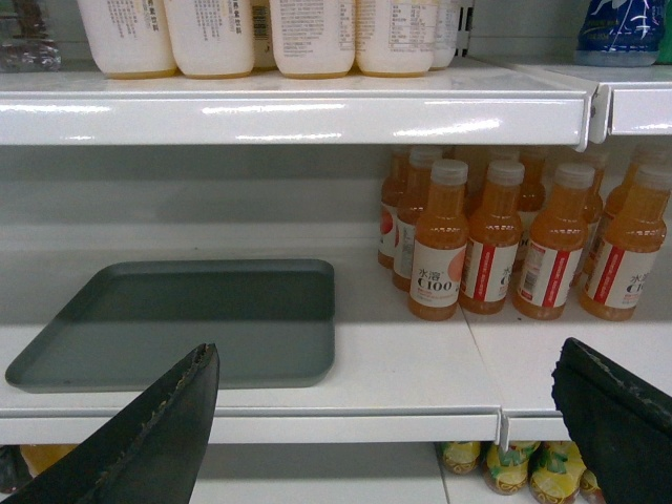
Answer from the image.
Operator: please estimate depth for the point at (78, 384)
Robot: 0.43 meters
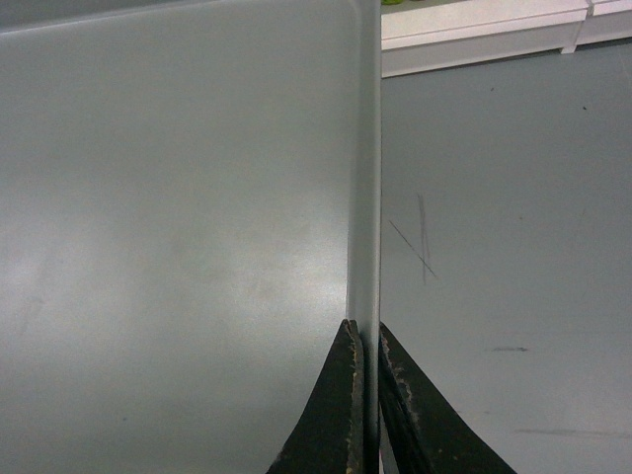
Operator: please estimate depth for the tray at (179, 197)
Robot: 0.13 meters
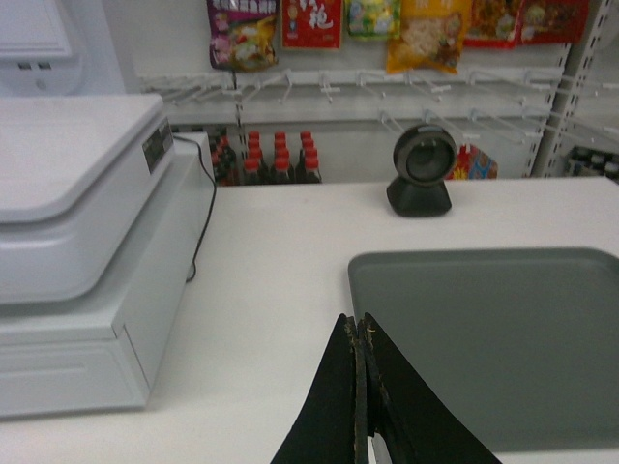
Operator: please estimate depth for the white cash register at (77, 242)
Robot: 0.25 meters
